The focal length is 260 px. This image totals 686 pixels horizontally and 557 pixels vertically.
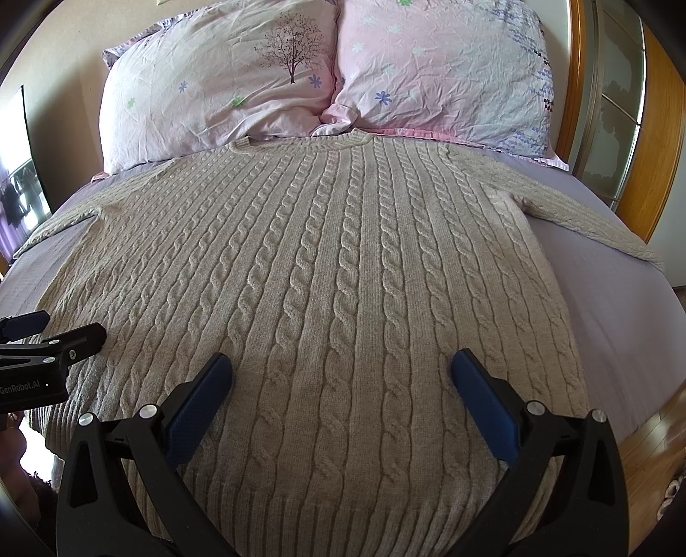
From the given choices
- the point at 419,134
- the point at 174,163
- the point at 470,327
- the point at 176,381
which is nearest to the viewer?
the point at 176,381

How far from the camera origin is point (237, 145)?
13.80 inches

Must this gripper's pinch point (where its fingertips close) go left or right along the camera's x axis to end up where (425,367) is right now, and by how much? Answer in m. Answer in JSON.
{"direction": "right", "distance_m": 0.036}

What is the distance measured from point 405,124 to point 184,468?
48.2 cm

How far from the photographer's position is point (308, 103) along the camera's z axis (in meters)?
0.362

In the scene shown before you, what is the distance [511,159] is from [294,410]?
0.480 metres

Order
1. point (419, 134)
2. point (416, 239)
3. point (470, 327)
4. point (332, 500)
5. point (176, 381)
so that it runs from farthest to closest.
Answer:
point (419, 134)
point (416, 239)
point (470, 327)
point (176, 381)
point (332, 500)

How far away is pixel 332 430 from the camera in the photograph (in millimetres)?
90

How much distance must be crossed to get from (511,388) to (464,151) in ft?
1.120

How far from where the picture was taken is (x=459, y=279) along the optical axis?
0.146m

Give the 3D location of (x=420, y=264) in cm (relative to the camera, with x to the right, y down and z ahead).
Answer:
(4.8, -0.9, 15.6)

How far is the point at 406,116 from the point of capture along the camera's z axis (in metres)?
0.358

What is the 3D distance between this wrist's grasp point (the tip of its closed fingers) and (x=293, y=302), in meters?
0.037

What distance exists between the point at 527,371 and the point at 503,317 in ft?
0.112

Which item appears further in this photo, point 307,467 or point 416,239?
point 416,239

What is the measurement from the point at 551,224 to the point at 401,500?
266 mm

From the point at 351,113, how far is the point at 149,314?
1.293ft

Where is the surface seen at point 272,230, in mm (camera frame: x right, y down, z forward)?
(-51, -36, 186)

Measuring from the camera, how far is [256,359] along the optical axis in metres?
0.112

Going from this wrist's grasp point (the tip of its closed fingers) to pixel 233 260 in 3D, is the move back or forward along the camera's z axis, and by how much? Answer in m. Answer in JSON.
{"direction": "forward", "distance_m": 0.032}

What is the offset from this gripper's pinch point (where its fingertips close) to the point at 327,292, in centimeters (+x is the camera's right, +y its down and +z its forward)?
(-0.9, -2.9, 1.2)

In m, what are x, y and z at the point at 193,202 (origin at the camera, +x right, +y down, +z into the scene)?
(-0.148, -0.077, 0.227)

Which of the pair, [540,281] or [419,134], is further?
[419,134]

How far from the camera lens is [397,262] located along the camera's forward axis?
15.8cm

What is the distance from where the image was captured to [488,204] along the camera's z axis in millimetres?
211

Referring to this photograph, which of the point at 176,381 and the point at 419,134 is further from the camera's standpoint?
the point at 419,134

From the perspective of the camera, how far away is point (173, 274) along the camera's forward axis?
15.3 cm
